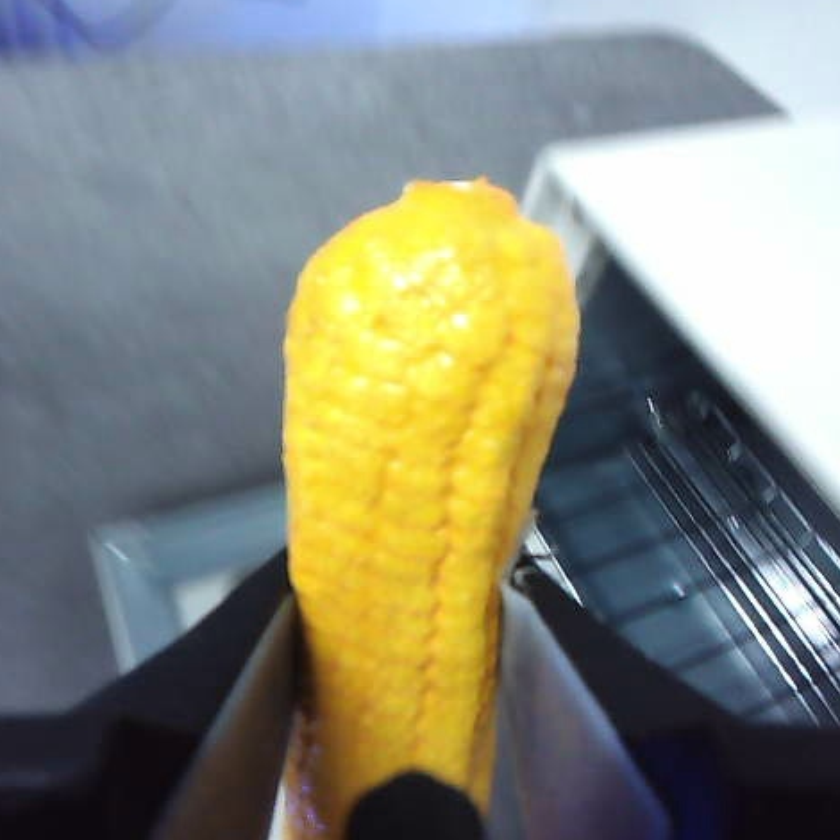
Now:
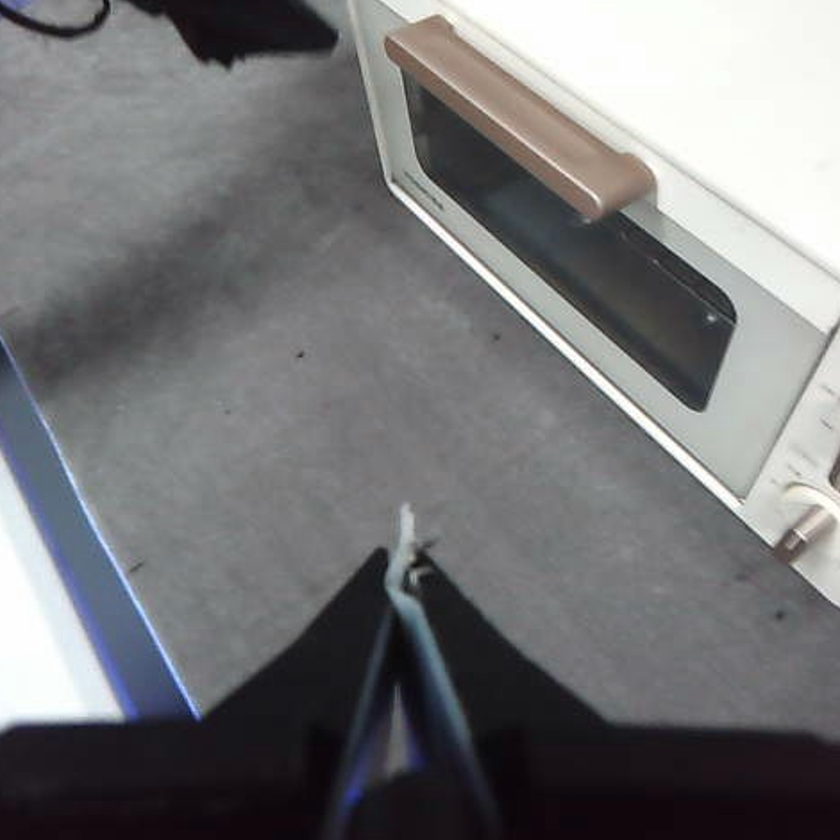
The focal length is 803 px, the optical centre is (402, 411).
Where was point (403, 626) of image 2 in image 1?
on the gripper
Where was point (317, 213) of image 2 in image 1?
hidden
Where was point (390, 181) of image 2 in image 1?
hidden
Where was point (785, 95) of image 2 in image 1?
out of view
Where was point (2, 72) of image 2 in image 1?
out of view
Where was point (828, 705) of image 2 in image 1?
out of view
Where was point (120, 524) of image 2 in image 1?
out of view
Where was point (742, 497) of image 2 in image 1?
out of view
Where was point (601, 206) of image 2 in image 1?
out of view
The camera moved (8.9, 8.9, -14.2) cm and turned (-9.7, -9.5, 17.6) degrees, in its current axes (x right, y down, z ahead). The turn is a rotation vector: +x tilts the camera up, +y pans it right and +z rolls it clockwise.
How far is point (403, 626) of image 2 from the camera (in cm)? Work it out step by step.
In image 1: it moves with the camera, so can't triangulate
Estimated depth: about 10.8 cm
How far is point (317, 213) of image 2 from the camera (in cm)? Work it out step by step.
In image 1: hidden, so can't triangulate
Estimated depth: about 56.1 cm
